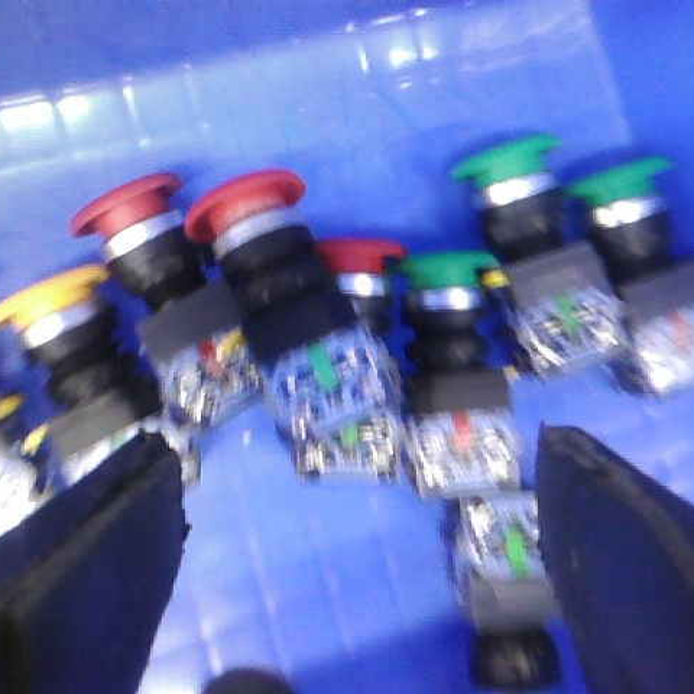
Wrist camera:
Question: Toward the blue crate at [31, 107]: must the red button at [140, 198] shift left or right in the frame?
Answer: left

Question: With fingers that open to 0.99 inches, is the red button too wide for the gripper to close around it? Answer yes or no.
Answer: No.

